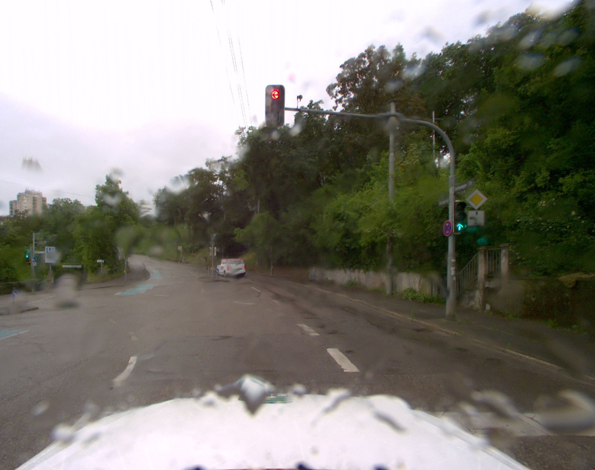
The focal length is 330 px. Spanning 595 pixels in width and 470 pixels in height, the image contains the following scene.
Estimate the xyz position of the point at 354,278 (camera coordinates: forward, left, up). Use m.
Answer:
(21.75, -3.56, -2.87)

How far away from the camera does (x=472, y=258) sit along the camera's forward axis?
524 inches

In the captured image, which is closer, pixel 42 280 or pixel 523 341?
pixel 523 341

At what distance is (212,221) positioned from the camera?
171ft

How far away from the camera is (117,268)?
35.7 meters

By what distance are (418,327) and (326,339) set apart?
3.26 metres

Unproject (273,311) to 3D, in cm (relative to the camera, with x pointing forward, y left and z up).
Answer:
(1135, 90, -268)

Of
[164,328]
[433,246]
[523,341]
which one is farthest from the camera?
[433,246]

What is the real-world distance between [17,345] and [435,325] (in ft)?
32.9

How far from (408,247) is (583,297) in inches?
272

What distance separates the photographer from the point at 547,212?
880 centimetres

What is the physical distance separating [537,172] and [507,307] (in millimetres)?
3598

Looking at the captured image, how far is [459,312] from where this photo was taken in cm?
1078

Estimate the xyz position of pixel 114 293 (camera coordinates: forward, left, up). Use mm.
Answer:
(18861, 11384, -3562)

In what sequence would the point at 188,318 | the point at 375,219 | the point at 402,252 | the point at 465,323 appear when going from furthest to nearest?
the point at 375,219 > the point at 402,252 > the point at 188,318 > the point at 465,323

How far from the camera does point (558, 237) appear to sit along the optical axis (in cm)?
866

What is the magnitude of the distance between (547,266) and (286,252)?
91.1ft

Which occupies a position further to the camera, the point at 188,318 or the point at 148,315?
the point at 148,315

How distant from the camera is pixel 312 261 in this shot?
32.1m

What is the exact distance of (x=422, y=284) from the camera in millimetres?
14255

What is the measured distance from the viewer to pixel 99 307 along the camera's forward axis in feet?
41.8

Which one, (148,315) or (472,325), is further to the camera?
(148,315)

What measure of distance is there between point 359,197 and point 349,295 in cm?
705
